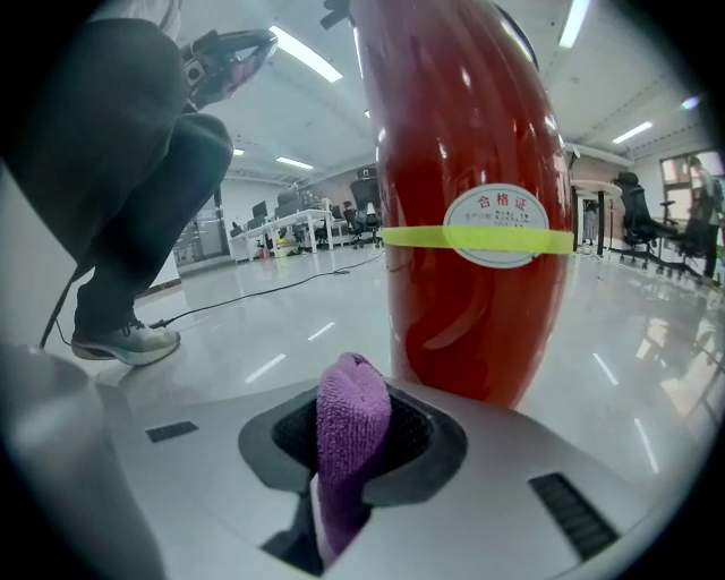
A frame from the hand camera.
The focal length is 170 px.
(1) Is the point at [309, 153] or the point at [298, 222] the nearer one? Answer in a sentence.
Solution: I'd say the point at [298, 222].
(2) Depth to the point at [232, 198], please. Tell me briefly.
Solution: Close to 4.07 meters.
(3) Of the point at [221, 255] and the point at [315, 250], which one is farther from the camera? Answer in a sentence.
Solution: The point at [221, 255] sits farther back.
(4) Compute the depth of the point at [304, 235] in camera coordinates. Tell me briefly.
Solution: Depth: 3.28 meters.
